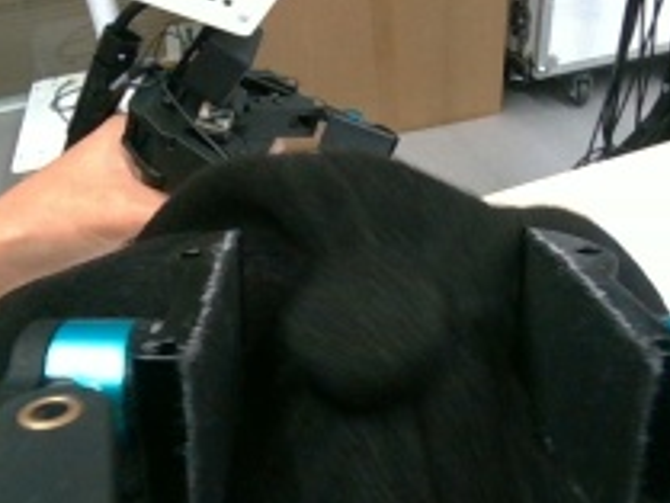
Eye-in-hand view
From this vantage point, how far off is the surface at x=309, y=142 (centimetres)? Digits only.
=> 36.3
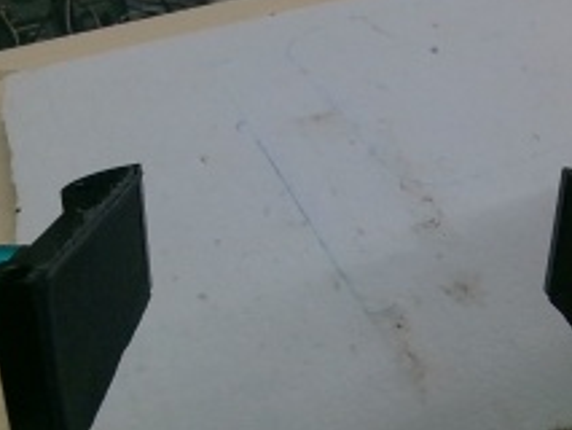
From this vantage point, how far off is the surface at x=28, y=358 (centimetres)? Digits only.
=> 7.2
